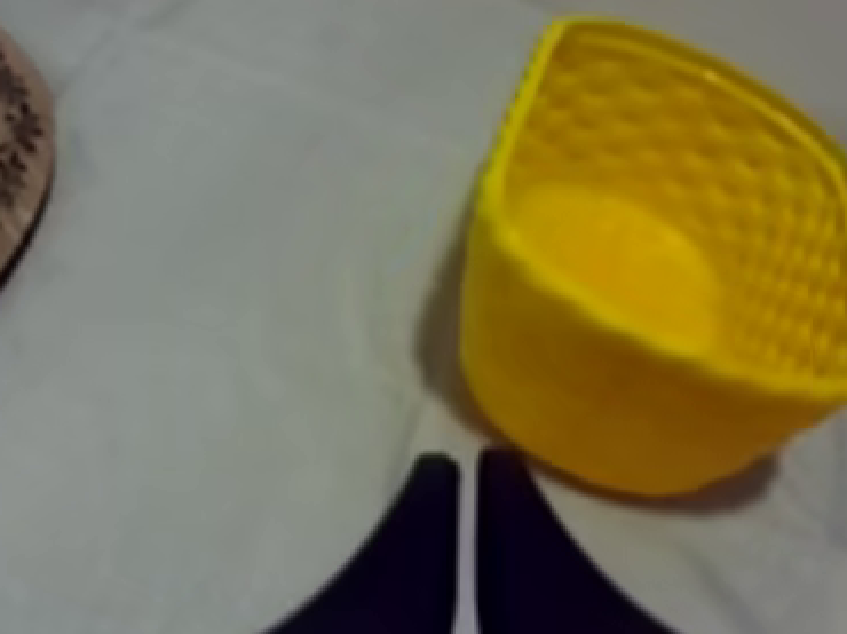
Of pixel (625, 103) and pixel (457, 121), pixel (457, 121) is lower.
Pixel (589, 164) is 23 millimeters above the table.
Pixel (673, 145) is 51 millimeters above the table.
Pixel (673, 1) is 47 millimeters above the table.
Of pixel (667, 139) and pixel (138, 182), pixel (667, 139) is higher.
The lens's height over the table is 305 millimeters.
